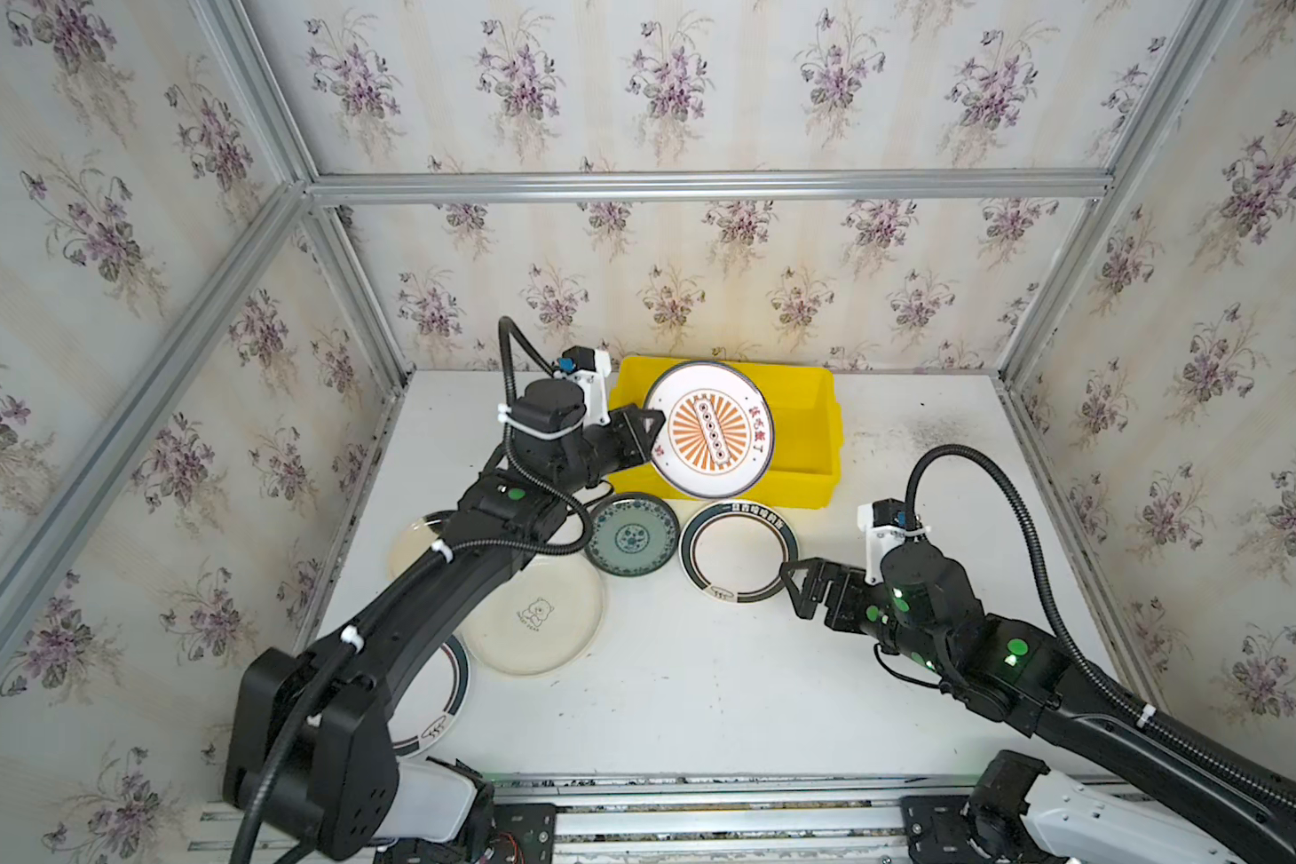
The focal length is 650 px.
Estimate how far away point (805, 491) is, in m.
1.036
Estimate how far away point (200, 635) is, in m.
0.771
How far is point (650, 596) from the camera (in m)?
0.949
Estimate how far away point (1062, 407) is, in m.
1.163
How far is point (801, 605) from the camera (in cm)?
67.9
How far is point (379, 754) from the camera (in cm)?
42.8
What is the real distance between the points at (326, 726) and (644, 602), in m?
0.572
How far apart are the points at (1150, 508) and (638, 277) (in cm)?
88.0
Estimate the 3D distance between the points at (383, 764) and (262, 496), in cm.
61.2
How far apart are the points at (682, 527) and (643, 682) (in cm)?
23.5
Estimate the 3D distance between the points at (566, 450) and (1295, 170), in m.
0.869
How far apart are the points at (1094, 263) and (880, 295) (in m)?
0.339
